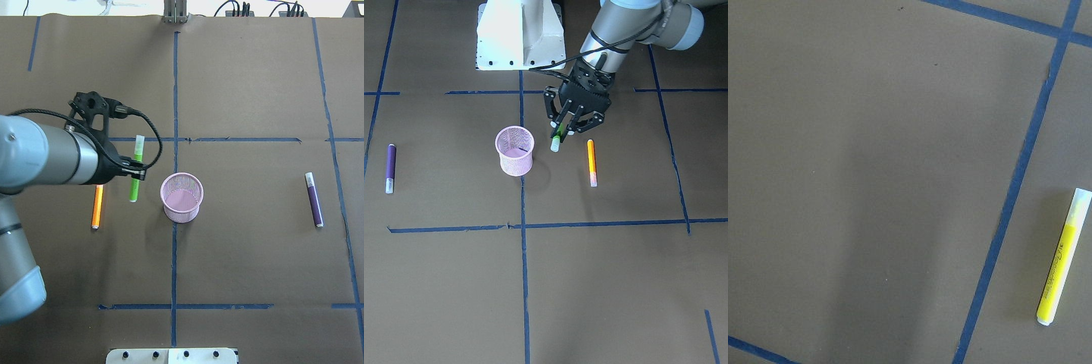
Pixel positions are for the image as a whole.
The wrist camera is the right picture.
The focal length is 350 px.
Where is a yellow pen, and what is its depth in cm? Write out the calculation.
Pixel: (1060, 266)
Edges: (1042, 324), (1084, 189)
Apparent span = sqrt((1084 - 1042)^2 + (324 - 189)^2) = 141 px
True span: about 13.3 cm
Distance = focal length * true span / apparent span = 350 * 13.3 / 141 = 33.0 cm
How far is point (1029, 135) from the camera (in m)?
0.336
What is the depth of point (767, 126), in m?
0.359
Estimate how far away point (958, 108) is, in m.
0.341
